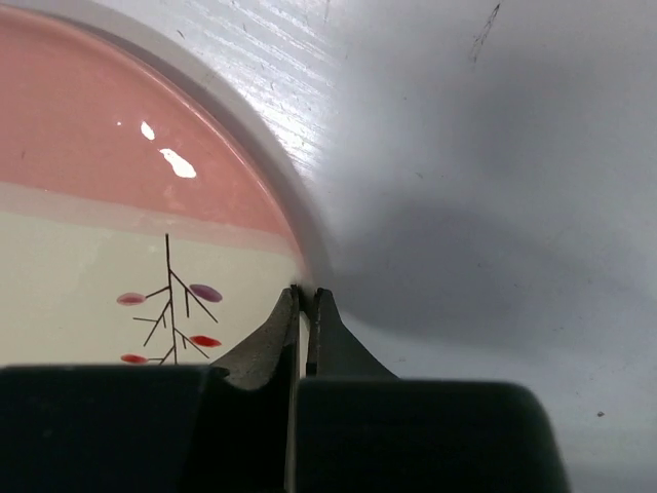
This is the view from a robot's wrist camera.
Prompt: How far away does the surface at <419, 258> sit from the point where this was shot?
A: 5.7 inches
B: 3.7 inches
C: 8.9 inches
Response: A

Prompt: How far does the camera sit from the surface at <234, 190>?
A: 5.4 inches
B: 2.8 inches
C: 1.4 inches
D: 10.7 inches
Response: A

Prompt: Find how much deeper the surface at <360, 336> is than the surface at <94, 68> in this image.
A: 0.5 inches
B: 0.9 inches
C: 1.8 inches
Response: C

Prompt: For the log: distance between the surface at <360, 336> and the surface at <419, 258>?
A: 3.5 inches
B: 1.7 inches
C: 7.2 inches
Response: B

